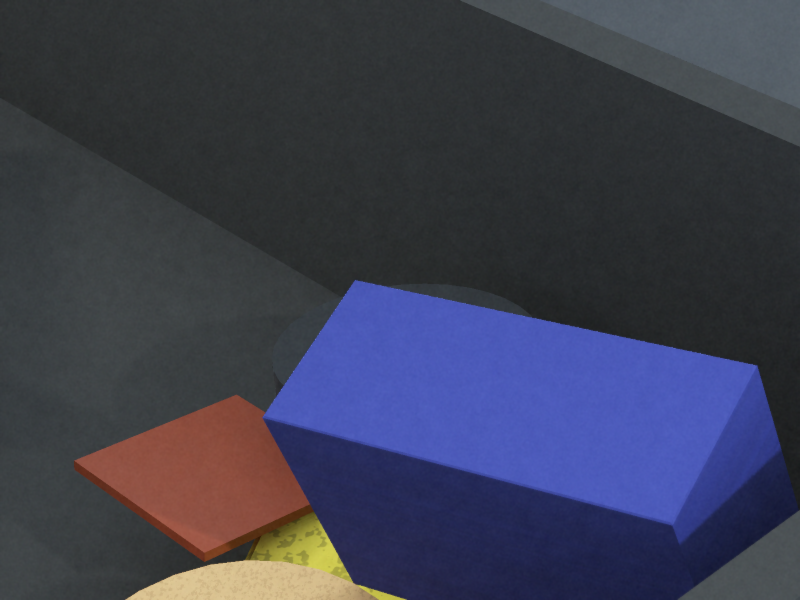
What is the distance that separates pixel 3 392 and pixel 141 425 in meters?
0.045

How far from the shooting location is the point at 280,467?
1.704ft

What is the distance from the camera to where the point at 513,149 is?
549 millimetres

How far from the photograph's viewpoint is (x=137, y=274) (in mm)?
654

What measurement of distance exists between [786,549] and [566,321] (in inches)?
8.10

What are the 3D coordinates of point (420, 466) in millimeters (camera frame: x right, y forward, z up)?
(4, 409, -32)

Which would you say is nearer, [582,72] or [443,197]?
[582,72]

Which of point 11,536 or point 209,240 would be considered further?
point 209,240

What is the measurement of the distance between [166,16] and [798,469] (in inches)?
9.79

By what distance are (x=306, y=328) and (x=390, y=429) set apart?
0.130 meters

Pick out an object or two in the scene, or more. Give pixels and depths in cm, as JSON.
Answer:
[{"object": "tile", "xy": [203, 478], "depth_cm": 51.3}]

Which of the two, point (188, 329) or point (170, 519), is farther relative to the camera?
point (188, 329)

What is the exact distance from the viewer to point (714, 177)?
49.7 cm

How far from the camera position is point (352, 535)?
1.473 ft

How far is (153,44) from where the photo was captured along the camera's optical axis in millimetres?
660

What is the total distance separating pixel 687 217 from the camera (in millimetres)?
510

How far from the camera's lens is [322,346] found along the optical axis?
0.436 meters

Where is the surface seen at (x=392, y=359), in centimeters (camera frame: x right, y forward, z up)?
(-0.2, 42.7, -1.2)
